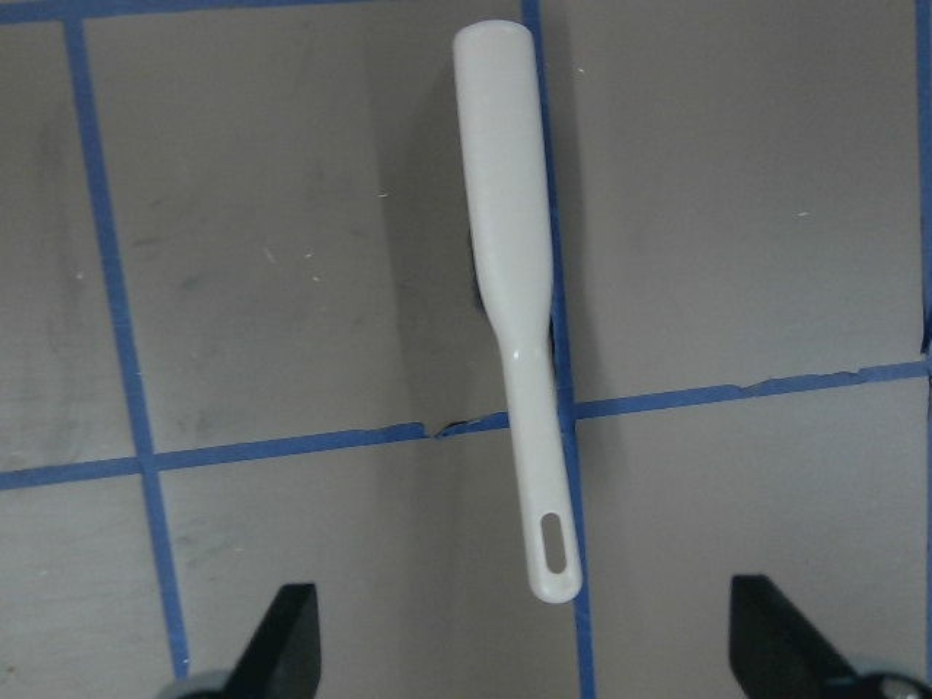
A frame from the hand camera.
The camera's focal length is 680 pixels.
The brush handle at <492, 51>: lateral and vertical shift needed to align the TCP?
0.1 in to the left, 7.1 in up
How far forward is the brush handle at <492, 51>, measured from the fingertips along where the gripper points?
6.9 in
